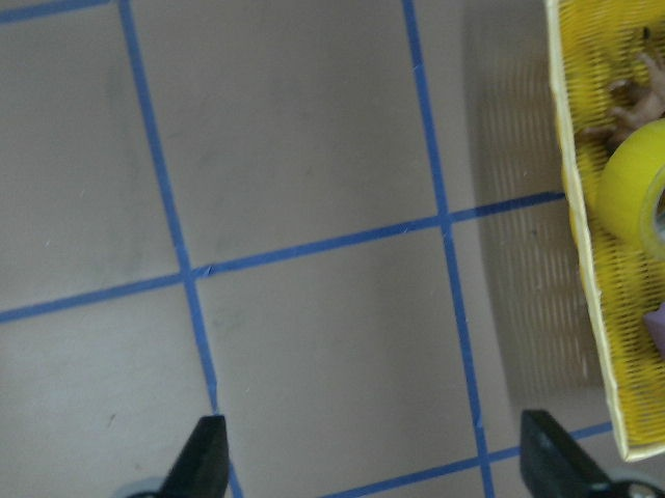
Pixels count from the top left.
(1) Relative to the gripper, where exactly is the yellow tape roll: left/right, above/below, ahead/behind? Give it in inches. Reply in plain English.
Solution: 9.0 in right, 2.7 in up and 9.6 in forward in the hand's frame.
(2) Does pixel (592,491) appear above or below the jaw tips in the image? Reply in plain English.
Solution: In the image, pixel (592,491) is below the jaw tips.
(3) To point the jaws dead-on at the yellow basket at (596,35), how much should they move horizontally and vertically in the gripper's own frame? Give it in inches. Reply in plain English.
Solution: 8.7 in right and 8.6 in up.
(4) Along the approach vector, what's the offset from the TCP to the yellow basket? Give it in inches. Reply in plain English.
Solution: 11.7 in.
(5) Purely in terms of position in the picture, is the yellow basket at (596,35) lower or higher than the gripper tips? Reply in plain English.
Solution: In the picture, the yellow basket at (596,35) appears higher than the gripper tips.
